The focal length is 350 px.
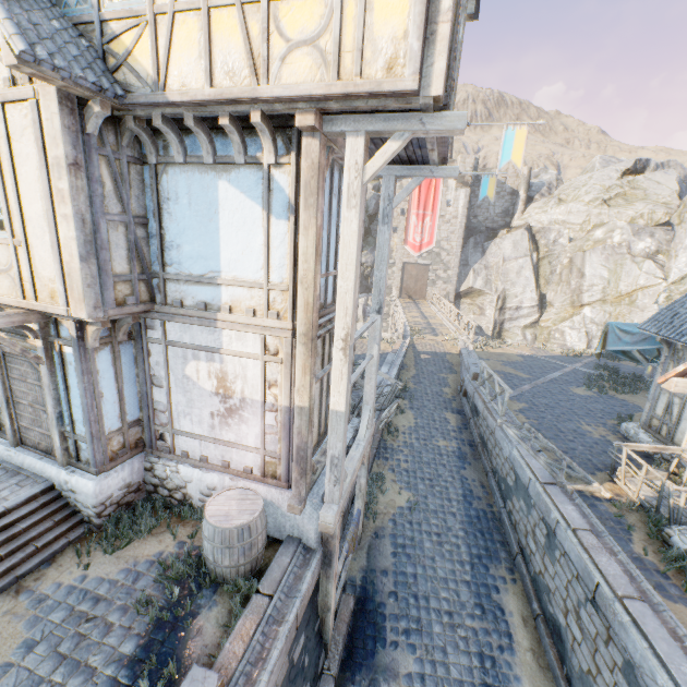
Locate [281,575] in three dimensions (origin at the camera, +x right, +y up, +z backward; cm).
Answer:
(-99, -372, -558)

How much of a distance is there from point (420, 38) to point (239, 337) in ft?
15.1

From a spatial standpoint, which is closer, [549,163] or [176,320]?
[176,320]

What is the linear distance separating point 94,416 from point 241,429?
253 cm

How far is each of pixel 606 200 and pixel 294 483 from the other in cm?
4124

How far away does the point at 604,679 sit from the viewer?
582cm

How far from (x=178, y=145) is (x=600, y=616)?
10375 millimetres

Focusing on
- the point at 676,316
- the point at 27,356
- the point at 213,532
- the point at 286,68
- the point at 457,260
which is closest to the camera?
the point at 286,68

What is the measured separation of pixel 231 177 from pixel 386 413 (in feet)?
26.6

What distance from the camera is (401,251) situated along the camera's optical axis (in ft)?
125

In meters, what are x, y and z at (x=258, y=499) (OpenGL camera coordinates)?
(-1.42, -2.64, -5.86)

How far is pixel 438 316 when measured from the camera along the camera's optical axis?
29412 mm

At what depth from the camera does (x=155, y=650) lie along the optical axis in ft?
15.1

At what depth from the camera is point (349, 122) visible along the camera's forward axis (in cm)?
448

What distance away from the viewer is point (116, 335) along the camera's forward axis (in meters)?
6.21

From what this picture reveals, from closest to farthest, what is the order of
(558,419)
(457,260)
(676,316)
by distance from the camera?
1. (676,316)
2. (558,419)
3. (457,260)

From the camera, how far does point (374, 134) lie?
4548 mm

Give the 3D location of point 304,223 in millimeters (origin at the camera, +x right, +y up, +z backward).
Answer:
(-547, 1695, -4927)

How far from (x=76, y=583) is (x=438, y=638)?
23.3 ft

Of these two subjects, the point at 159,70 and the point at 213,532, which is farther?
the point at 213,532

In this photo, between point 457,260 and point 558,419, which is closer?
point 558,419

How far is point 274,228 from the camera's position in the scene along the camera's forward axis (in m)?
5.27

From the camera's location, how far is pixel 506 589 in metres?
8.56
